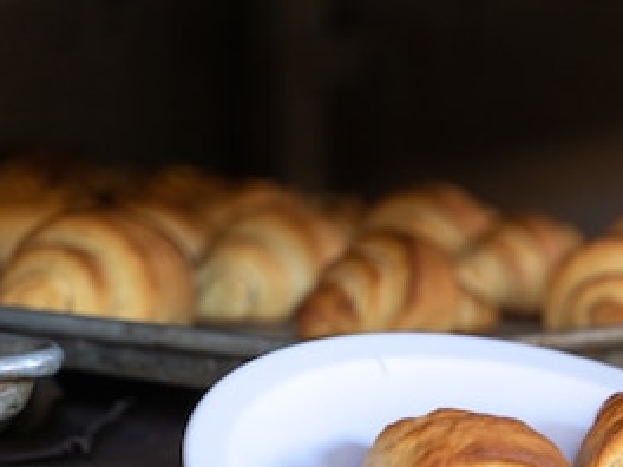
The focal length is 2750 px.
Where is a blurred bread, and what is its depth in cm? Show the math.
Pixel: (390, 291)
Endpoints: (300, 303), (489, 305)
Apparent span = √((489 − 300)² + (305 − 303)²) = 189 px
Actual span ≈ 9.7 cm
Distance = focal length × actual span / apparent span = 2750 × 9.7 / 189 = 141.1 cm
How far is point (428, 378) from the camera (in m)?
1.036
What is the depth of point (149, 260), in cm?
137.8
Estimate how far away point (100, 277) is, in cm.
135.6
